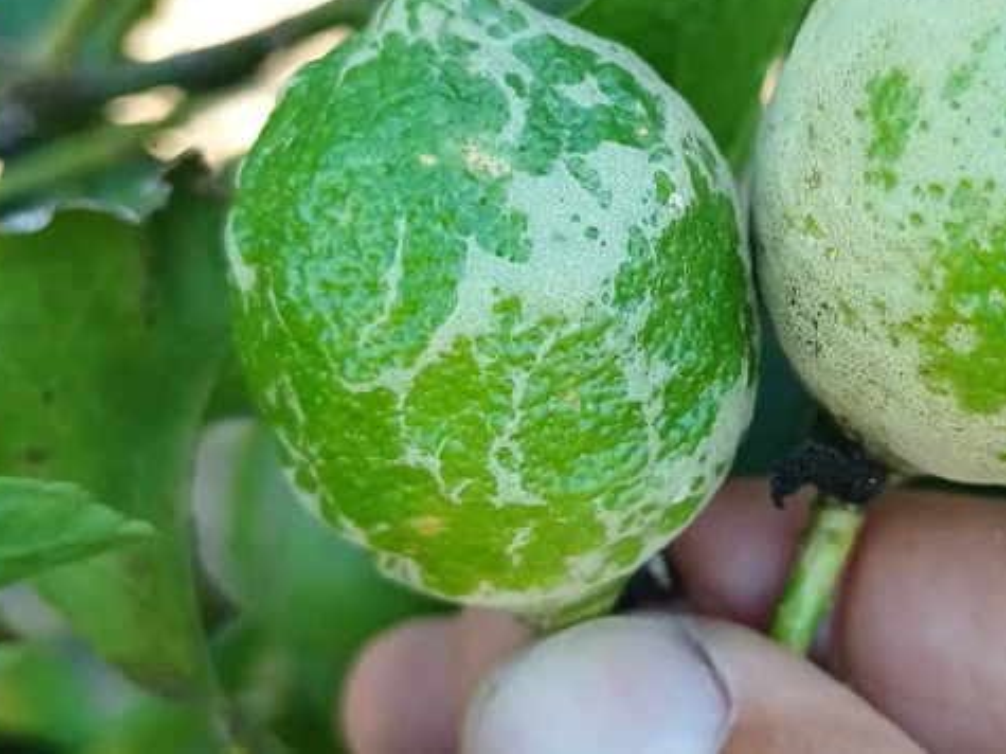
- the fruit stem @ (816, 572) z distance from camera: 16 centimeters
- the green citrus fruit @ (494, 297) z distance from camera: 14 centimeters
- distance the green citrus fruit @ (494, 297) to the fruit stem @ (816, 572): 4 centimeters
